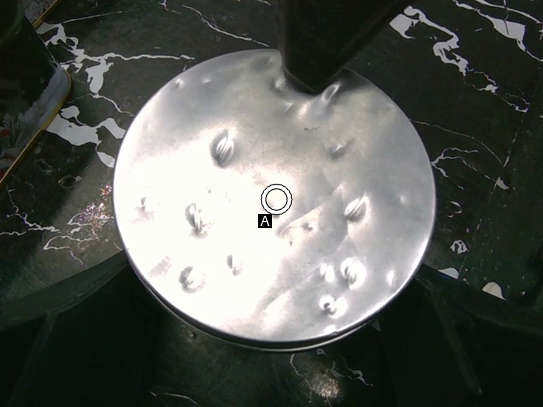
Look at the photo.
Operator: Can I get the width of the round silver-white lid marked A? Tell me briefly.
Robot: Roughly 79 millimeters.
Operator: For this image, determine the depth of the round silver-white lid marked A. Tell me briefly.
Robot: About 91 millimeters.
